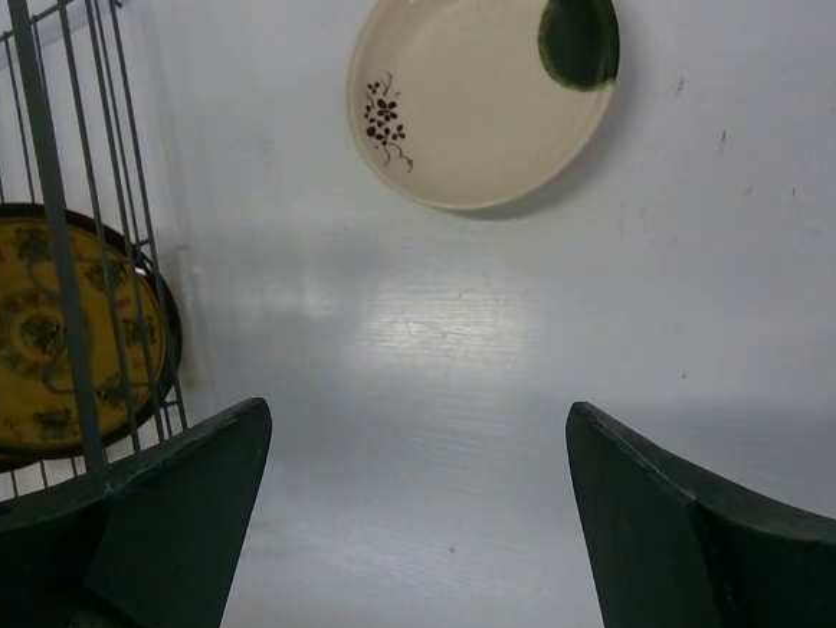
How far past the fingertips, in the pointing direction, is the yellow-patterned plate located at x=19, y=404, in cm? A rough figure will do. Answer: Around 10 cm
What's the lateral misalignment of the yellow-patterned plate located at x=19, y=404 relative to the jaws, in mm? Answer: Left: 227 mm
